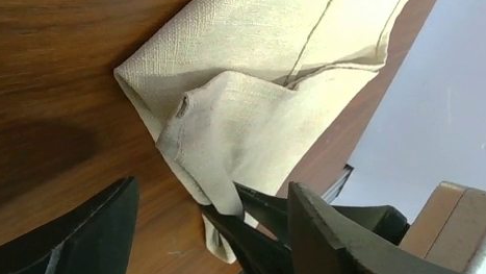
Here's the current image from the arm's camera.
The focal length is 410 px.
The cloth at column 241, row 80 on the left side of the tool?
no
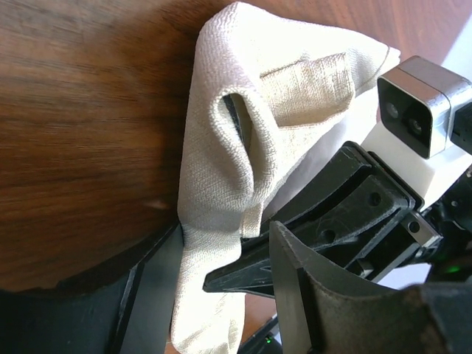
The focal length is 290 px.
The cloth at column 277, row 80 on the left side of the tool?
no
